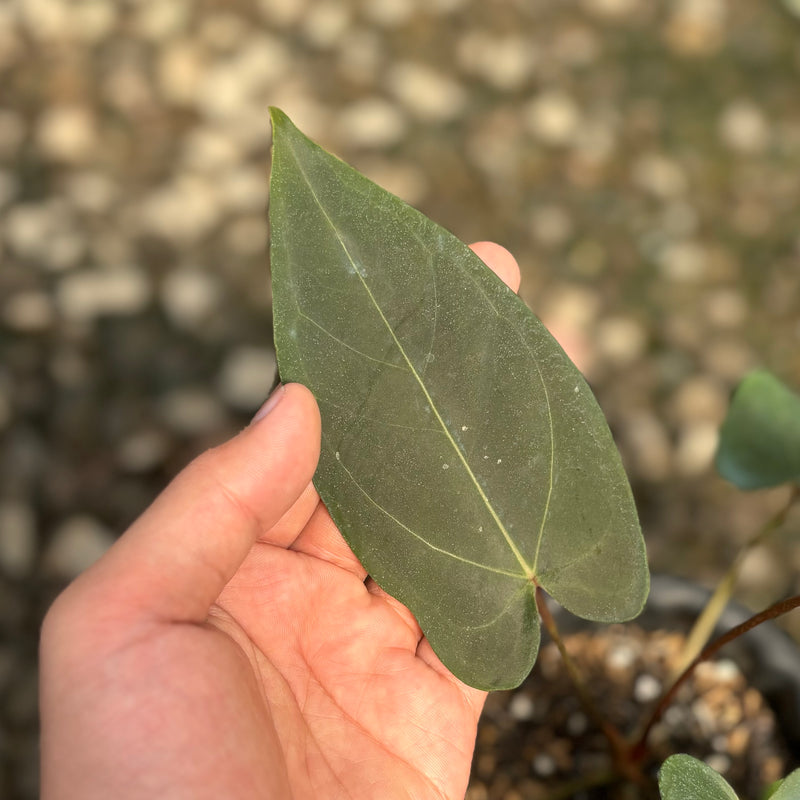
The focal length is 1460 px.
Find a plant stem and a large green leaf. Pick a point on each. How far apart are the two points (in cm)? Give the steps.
Plant stem: at (580, 684), depth ~ 36.9 cm
Large green leaf: at (446, 421), depth ~ 35.5 cm
Offset across the image ~ 7.5 cm
Depth offset = 36.9 - 35.5 = 1.4 cm
Straight-line distance = sqrt(offset across the image**2 + depth offset**2) = sqrt(7.5**2 + 1.4**2) = 7.6 cm
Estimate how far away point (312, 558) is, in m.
0.382
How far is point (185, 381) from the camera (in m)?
0.552
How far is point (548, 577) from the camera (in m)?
0.356
